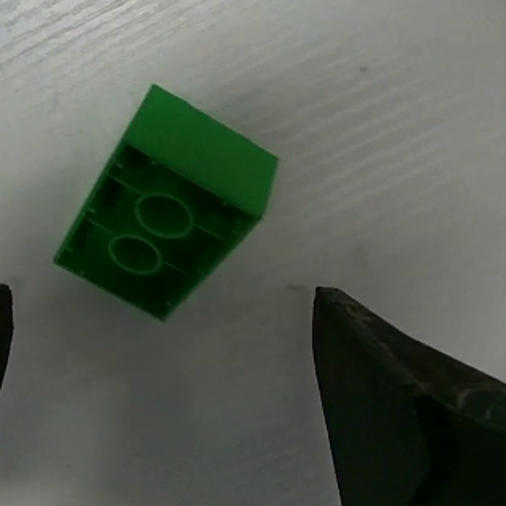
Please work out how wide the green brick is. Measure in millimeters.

31 millimeters

